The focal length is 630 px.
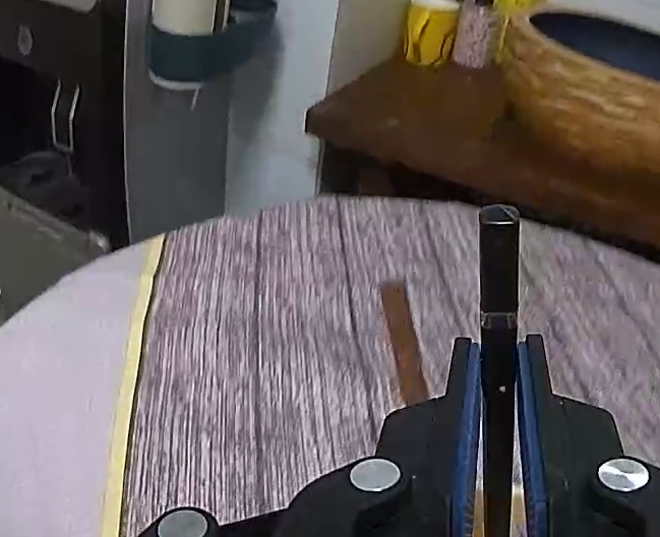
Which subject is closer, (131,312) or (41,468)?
(41,468)

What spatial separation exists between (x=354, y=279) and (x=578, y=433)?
0.444 meters

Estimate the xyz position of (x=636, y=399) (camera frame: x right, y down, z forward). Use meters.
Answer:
(0.229, 0.106, 0.432)

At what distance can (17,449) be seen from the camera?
0.356 metres

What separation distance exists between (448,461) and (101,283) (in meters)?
0.452

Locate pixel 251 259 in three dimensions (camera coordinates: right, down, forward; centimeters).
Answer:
(-6.8, -0.6, 53.3)

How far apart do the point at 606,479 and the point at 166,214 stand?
88.1cm

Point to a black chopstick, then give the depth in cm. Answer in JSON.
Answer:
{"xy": [497, 288], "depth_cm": 11.2}

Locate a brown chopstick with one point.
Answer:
(405, 344)

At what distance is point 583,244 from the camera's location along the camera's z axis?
1.959 ft

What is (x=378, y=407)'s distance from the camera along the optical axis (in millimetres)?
416

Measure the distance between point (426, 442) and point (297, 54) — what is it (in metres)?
0.830

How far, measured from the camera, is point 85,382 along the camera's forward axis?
0.408 meters

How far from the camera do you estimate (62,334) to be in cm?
43.8

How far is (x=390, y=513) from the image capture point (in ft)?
0.247

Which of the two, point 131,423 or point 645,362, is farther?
point 645,362

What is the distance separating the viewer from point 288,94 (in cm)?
88.9

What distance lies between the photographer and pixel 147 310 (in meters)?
0.470
